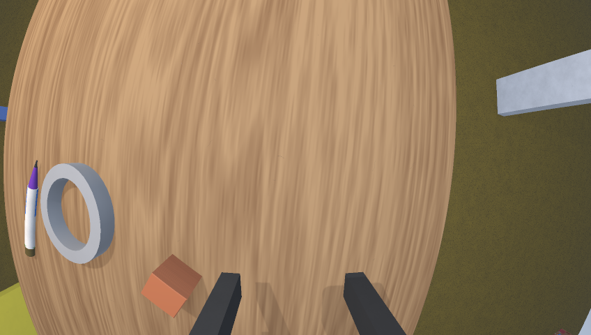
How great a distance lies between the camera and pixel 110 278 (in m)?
0.202

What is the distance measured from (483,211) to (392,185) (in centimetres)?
108.5

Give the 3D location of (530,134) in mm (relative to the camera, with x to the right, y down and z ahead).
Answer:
(1294, -183, 929)

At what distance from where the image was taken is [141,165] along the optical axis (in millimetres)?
199

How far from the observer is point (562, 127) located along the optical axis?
95.0cm

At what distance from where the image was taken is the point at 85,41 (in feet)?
0.616

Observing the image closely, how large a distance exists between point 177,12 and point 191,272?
25.1cm

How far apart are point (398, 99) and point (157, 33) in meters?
0.241

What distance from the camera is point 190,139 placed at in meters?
0.201

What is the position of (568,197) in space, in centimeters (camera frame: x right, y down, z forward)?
(193.5, 21.5, 98.0)

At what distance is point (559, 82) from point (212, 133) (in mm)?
1160

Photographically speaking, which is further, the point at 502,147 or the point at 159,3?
the point at 502,147

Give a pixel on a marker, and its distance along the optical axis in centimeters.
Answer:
(31, 213), 18.0 centimeters

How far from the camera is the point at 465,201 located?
36.05 inches

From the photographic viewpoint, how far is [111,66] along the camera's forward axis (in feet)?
0.631

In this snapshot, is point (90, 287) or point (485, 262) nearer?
point (90, 287)

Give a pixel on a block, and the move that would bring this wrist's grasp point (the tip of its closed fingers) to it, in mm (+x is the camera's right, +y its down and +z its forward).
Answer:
(171, 285), offset (-97, 20, 24)

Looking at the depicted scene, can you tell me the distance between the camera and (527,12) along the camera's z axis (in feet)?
2.964
